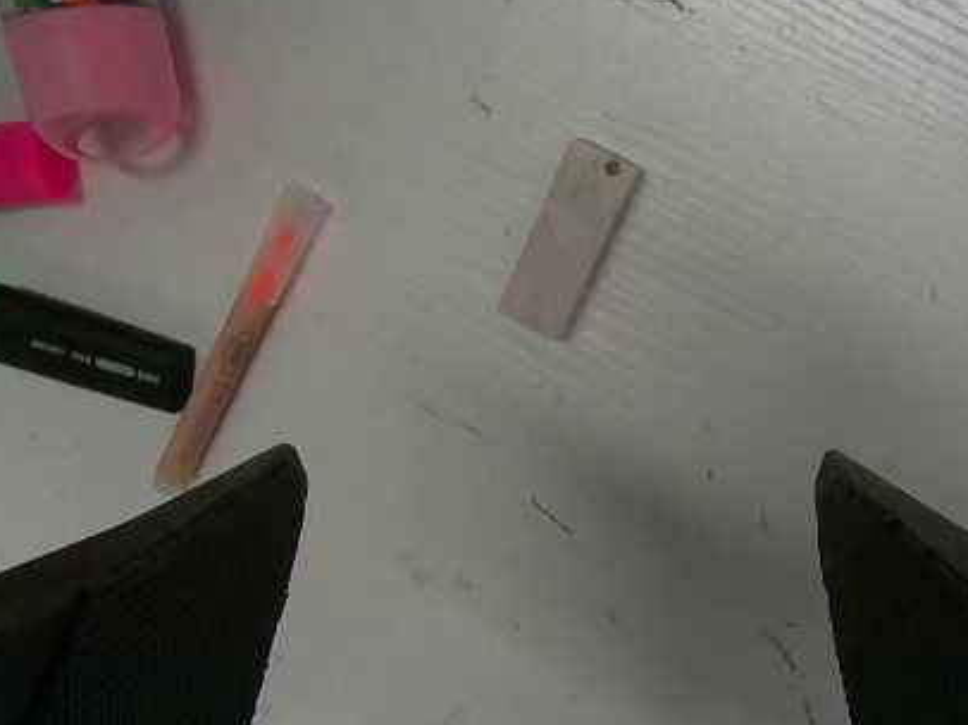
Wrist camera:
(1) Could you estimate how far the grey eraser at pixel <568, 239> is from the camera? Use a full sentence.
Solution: The distance from the camera to the grey eraser at pixel <568, 239> is 26.0 cm.
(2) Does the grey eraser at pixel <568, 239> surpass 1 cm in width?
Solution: Yes.
